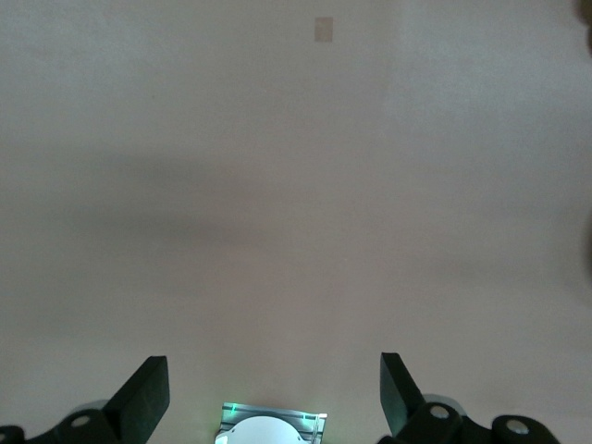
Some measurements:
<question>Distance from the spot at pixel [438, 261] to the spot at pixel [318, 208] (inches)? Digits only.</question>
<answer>8.3</answer>
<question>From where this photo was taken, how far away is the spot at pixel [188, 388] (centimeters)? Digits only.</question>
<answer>66.0</answer>
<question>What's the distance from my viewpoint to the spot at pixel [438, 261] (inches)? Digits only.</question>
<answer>22.4</answer>
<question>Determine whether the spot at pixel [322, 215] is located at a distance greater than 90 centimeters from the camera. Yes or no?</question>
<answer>no</answer>
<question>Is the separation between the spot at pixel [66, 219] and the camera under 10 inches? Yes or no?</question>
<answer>no</answer>
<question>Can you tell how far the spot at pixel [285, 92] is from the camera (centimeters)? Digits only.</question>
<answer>49.5</answer>
